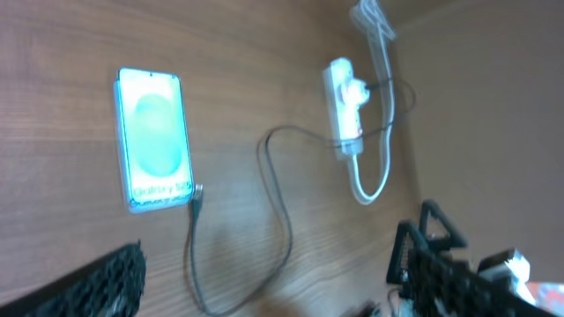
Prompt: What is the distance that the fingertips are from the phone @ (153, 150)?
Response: Roughly 0.262m.

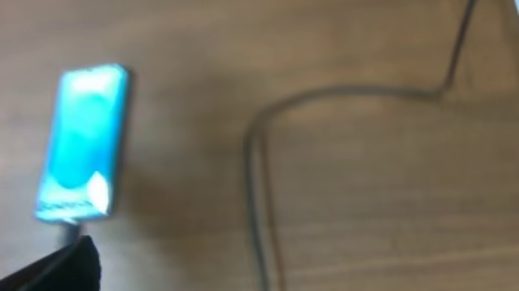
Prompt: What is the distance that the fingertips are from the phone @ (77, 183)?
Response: Roughly 0.396m.

